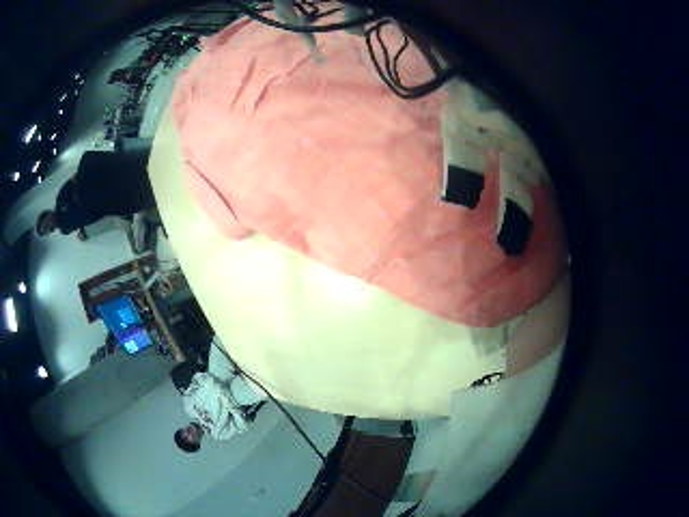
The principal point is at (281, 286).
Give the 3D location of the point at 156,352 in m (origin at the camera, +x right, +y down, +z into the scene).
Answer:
(-1.819, 0.954, 1.858)

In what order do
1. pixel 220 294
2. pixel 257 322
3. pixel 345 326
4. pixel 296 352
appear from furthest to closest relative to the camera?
pixel 220 294
pixel 257 322
pixel 296 352
pixel 345 326

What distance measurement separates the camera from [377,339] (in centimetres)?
13.3

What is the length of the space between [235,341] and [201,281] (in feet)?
0.475

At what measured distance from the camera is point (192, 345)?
5.705 ft

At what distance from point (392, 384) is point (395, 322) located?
0.277 feet

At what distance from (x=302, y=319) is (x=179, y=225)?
307 mm

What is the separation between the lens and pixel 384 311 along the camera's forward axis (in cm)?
12.1

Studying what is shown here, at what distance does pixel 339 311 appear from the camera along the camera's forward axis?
0.148 meters

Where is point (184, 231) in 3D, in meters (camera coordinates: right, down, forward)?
(-0.196, -0.111, 0.284)

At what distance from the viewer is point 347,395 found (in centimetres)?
18.5

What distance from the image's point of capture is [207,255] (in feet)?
0.838

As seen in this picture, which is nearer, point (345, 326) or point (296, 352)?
point (345, 326)

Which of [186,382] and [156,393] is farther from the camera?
[156,393]

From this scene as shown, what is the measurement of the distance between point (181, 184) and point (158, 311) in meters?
0.938

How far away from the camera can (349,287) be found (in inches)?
5.23

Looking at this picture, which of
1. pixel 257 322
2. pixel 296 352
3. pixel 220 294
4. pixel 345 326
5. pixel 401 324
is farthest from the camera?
pixel 220 294

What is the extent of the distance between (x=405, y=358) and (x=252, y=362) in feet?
0.913

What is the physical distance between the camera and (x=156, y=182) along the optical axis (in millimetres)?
311

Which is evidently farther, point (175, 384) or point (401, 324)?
point (175, 384)

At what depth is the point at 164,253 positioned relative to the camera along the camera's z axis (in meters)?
2.924

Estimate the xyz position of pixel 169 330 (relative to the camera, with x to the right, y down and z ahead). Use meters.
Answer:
(-0.710, 0.279, 0.869)

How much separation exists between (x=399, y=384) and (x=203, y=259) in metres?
0.340
